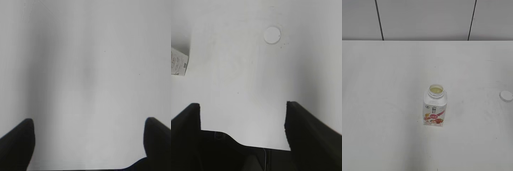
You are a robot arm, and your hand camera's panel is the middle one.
Determine whether the cap at [272, 34] is narrower than 0.08 m. True or false? Answer: True
What's the distance to the cap at [272, 34] from the camera position? Answer: 0.409 m
